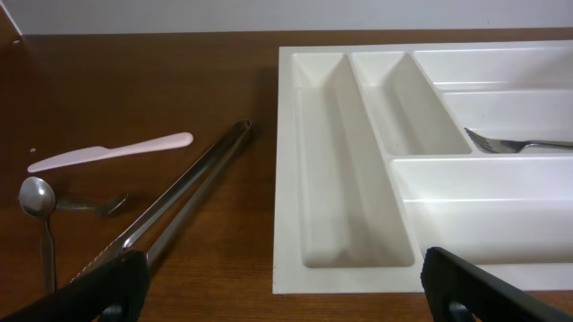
the metal spoon at x=37, y=197 forward distance from tips along the gripper's axis: 15.4 centimetres
fingertips to the fork at x=492, y=146: 33.0 centimetres
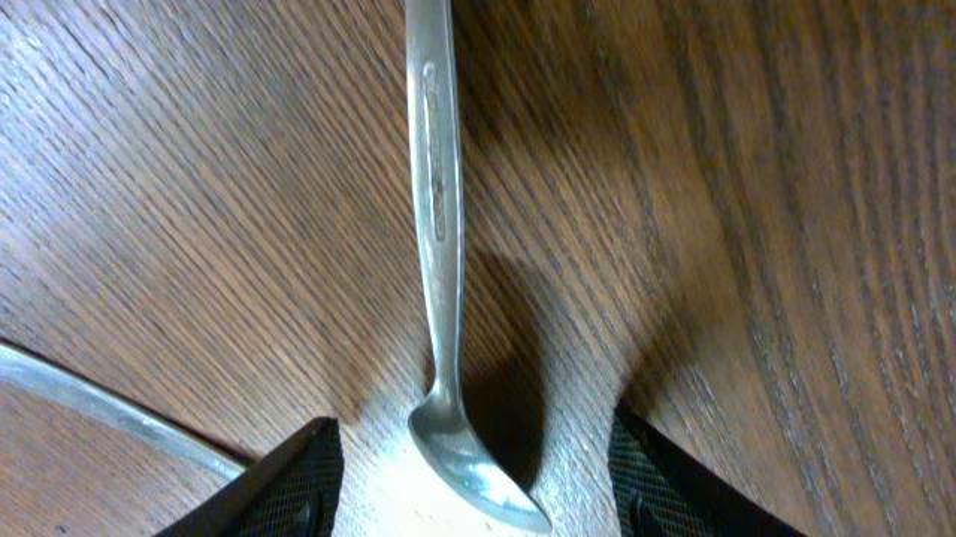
fingertips to the metal spoon at x=453, y=449: 0.8 centimetres
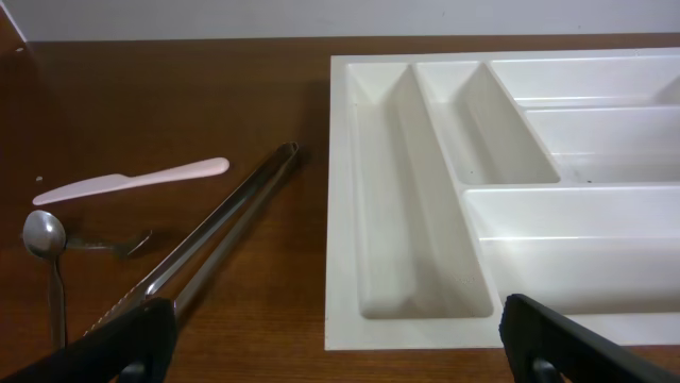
fingertips to the metal spoon at x=44, y=229: 28.8 centimetres
